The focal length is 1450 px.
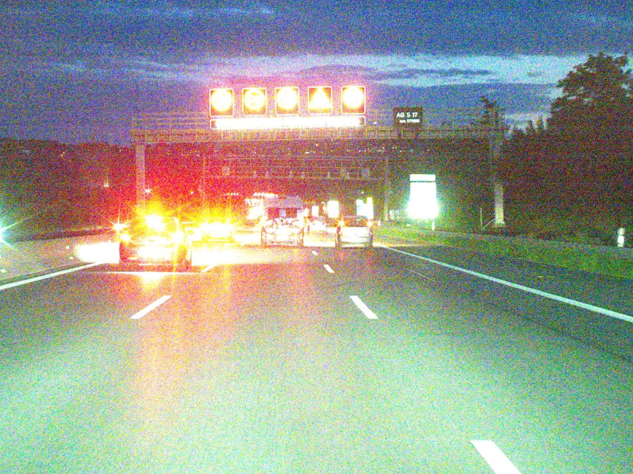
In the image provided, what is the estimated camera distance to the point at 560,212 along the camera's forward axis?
3066 inches

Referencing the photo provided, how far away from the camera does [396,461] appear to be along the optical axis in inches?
352

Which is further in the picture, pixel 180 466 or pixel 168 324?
pixel 168 324

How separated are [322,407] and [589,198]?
5725cm

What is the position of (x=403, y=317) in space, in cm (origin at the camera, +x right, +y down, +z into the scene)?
(130, 119, 2152)

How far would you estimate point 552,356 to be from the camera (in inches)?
623

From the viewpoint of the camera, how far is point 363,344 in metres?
16.9

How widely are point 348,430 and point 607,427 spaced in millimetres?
1960

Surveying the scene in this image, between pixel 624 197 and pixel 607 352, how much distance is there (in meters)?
46.6

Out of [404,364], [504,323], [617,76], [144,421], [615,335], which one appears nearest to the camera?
[144,421]

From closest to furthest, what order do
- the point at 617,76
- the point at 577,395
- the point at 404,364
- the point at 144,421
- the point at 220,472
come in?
the point at 220,472, the point at 144,421, the point at 577,395, the point at 404,364, the point at 617,76

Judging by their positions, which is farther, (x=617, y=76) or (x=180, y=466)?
(x=617, y=76)

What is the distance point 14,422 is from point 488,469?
3.70 m

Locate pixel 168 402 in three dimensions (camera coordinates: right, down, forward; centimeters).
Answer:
(-119, 132, 1157)

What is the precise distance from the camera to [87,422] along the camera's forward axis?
1046 centimetres

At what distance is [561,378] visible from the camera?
1364cm

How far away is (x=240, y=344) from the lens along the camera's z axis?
16589 millimetres

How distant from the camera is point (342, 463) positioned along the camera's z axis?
882 centimetres

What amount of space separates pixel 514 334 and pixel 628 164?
141ft

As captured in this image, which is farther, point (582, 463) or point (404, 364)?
point (404, 364)

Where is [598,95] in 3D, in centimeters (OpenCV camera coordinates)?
(1419, -708, 7306)

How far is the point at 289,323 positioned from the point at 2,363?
608 cm

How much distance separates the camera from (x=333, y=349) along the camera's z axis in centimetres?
1618
